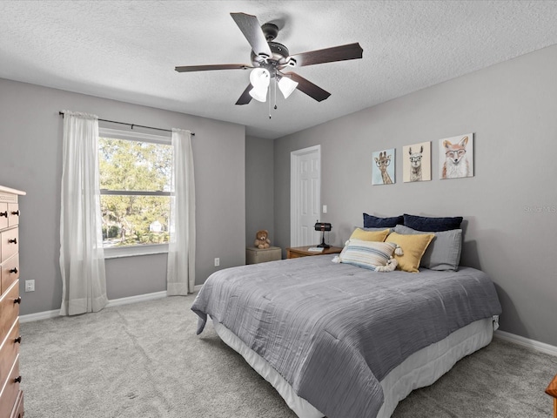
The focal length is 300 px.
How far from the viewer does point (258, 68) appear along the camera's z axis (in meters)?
2.23

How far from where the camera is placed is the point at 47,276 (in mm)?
3264

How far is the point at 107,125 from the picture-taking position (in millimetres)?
3648

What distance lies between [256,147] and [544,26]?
163 inches

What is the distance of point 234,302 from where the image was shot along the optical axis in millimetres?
2205

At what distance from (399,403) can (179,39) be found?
298cm

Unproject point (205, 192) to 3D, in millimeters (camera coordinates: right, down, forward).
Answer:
(-1066, -249, 4379)

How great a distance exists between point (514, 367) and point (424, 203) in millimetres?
1669

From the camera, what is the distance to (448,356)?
2.11 m

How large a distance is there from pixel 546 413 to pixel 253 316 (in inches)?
70.5

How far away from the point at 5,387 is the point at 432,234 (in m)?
3.09

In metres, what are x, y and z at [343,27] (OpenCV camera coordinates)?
(0.48, -1.34, 2.20)

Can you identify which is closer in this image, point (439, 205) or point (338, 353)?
point (338, 353)

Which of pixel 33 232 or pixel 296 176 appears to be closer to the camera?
pixel 33 232

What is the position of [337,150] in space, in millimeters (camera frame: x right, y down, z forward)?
(865, -865, 4395)

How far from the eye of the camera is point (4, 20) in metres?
2.12

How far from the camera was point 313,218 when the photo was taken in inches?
194

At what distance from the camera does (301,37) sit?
2.32 metres

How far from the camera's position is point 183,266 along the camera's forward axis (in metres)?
4.08

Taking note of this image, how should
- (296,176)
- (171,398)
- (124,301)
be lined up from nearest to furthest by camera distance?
1. (171,398)
2. (124,301)
3. (296,176)

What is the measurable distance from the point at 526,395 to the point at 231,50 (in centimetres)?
324

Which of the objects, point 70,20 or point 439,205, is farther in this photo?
point 439,205

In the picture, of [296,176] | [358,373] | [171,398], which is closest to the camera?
[358,373]
